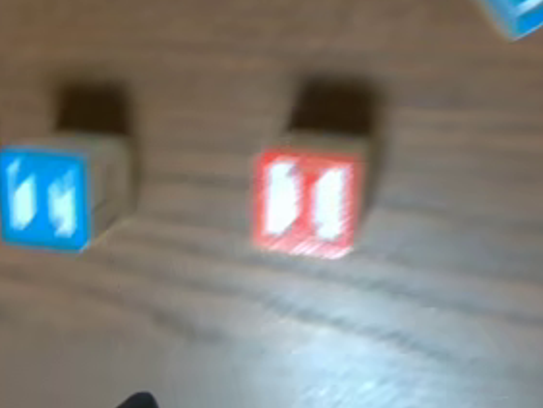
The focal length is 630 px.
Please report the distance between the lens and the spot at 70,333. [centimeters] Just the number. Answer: 25.5
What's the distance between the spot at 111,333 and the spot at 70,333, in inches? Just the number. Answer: 0.7
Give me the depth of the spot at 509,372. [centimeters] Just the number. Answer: 20.9
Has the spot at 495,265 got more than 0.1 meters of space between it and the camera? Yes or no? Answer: yes
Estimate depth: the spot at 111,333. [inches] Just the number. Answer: 9.8
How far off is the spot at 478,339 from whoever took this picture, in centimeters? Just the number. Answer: 20.9
